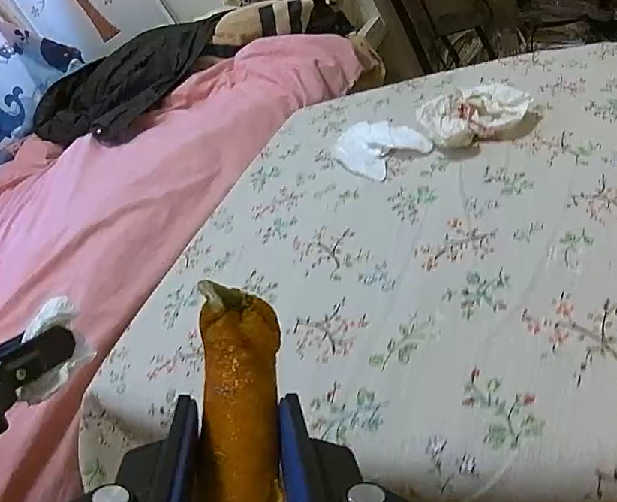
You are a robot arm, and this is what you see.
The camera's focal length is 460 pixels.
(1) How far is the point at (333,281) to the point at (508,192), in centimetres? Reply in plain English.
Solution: Going straight from the point at (333,281) to the point at (508,192) covers 15.0 cm.
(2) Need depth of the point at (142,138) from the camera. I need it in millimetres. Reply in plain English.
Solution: From the lens, the point at (142,138) is about 755 mm away.
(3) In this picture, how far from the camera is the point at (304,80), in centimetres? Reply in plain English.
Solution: Seen from the camera, the point at (304,80) lies at a depth of 75.4 cm.
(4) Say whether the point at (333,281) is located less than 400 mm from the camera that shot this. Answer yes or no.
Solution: Yes.
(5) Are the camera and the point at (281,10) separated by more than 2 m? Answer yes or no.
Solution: No.
